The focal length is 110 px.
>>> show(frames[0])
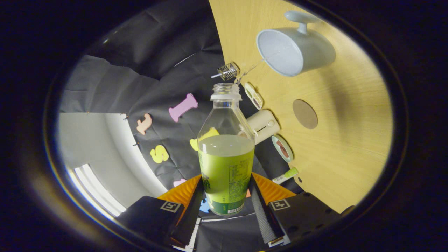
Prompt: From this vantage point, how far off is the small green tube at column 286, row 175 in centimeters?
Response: Roughly 54.5cm

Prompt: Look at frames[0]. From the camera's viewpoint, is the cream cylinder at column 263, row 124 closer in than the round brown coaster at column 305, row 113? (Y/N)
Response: N

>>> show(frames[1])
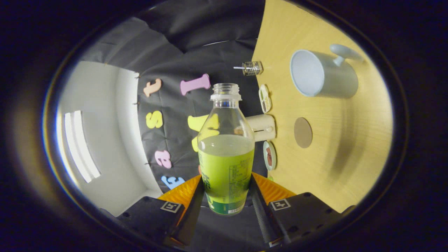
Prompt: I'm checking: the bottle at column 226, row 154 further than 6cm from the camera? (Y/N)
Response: Y

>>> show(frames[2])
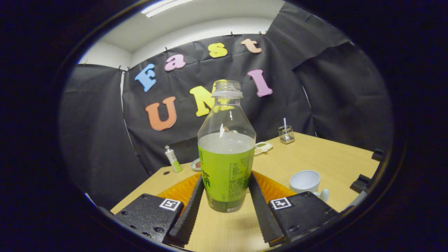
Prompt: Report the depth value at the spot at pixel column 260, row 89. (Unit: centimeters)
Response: Roughly 88.5cm

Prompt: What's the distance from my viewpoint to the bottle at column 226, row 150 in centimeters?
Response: Roughly 9.3cm

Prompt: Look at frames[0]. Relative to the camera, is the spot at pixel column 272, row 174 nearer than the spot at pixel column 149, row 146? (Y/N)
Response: Y

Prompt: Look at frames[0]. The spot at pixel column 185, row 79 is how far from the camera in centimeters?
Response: Roughly 83.9cm

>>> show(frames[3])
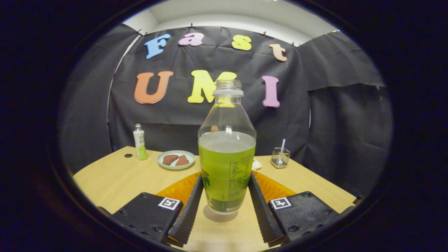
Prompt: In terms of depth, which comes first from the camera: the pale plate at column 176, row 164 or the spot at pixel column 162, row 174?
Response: The spot at pixel column 162, row 174

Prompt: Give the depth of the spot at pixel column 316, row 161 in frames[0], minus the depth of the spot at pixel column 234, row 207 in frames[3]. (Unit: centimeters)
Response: 24.1cm

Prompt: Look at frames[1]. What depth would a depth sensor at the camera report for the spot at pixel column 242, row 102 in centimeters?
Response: Roughly 82.4cm

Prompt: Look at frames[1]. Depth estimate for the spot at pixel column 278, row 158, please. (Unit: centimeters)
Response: Roughly 61.0cm

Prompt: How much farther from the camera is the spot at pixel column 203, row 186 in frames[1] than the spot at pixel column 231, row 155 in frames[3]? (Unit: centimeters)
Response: 2.6cm

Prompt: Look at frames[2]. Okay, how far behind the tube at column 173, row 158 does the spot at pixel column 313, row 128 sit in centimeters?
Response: Roughly 25.2cm

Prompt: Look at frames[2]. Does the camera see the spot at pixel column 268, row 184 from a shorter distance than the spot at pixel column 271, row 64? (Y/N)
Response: Y

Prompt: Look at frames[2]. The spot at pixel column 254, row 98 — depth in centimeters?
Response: Roughly 88.4cm

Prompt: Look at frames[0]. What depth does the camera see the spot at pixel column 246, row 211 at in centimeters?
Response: Roughly 78.3cm

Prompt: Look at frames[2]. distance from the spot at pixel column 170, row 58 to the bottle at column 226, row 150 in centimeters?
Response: Roughly 125.9cm

